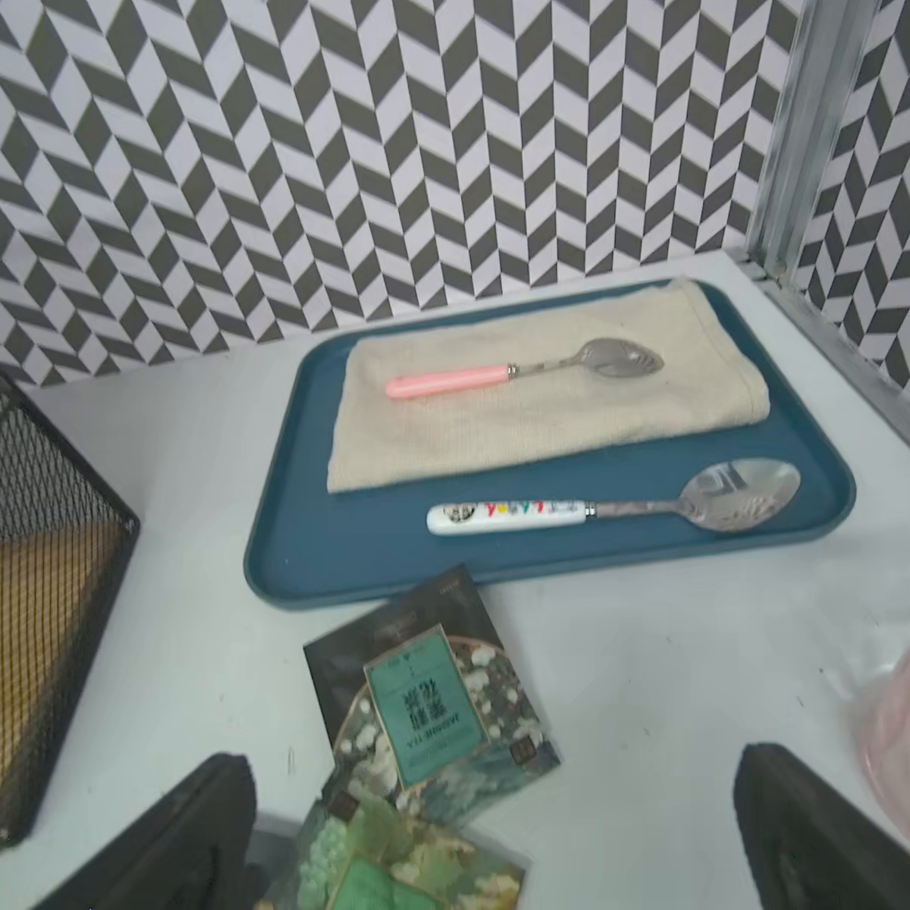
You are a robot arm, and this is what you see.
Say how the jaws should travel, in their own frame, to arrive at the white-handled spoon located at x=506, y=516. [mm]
26 mm right / 55 mm down / 172 mm forward.
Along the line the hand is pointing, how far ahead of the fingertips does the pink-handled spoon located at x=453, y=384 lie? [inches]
11.0 in.
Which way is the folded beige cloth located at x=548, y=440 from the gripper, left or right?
Right.
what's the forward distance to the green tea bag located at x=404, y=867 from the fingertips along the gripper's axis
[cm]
3.7 cm.
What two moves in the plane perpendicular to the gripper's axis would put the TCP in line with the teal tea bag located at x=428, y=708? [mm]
13 mm left / 90 mm down.
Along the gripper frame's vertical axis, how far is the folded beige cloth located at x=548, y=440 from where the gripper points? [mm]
35 mm down.
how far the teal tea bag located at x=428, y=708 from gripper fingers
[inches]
4.9 in.
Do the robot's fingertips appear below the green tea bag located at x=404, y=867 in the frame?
No.
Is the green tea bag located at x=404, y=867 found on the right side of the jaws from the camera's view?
No.
